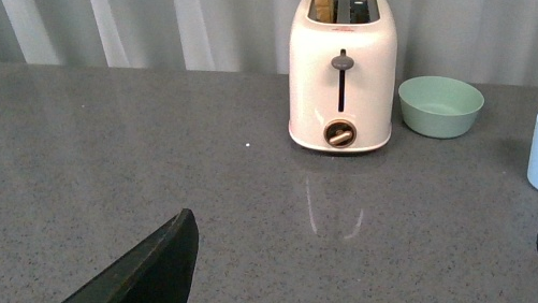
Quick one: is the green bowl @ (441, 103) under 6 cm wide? nope
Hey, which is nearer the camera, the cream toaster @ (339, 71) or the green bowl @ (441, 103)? the cream toaster
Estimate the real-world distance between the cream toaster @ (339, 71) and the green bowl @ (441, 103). 249 mm
